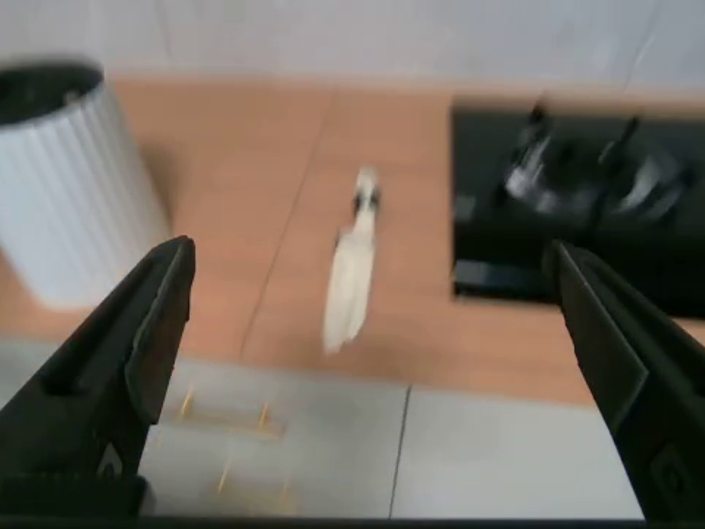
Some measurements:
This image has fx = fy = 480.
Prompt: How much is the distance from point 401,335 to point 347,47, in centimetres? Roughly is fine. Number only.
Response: 62

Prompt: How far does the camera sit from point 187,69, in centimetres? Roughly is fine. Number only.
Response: 89

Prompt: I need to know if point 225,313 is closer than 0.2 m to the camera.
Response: no

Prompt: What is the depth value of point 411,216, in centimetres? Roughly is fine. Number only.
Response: 59

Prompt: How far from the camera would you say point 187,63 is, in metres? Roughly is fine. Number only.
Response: 0.92

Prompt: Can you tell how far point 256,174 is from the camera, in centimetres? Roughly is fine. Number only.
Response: 65

